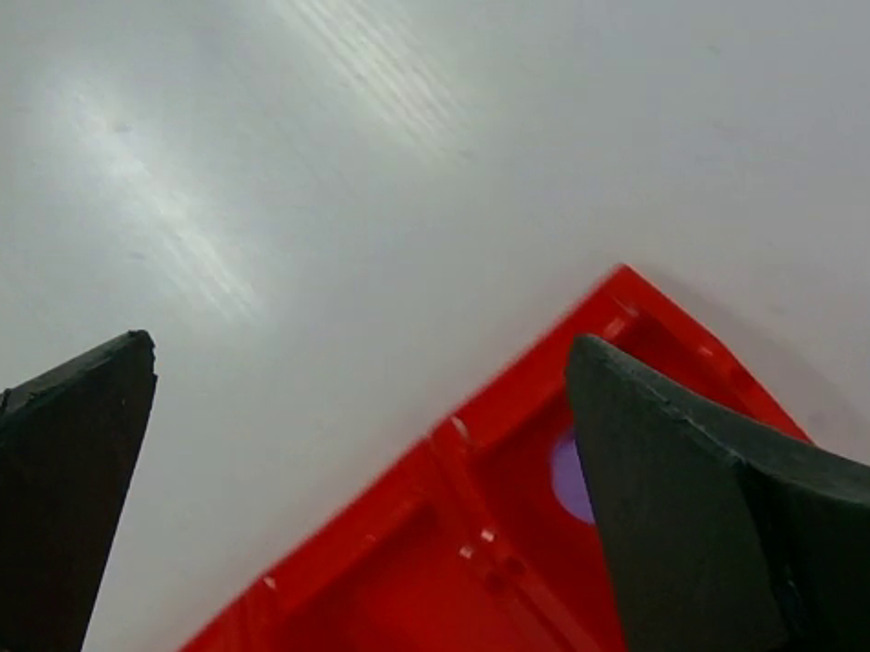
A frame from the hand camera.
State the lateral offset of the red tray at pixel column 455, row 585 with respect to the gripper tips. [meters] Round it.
0.04 meters right

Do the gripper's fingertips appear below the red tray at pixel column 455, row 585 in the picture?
No

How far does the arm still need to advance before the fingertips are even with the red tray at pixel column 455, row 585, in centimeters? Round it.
Roughly 2 centimeters

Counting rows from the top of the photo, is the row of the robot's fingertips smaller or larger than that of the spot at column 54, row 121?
Larger

